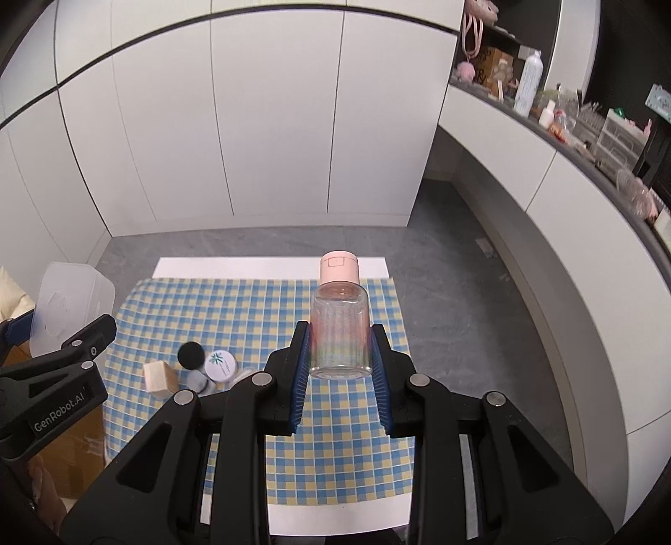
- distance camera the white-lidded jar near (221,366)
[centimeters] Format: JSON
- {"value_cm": 38.2}
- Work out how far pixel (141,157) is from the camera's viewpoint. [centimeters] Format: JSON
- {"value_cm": 86.7}
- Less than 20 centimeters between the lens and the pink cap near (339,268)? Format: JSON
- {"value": true}
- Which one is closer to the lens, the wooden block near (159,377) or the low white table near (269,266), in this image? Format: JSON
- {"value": "wooden block"}
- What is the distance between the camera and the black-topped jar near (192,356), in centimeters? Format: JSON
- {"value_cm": 38.9}
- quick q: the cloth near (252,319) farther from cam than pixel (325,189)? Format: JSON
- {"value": false}
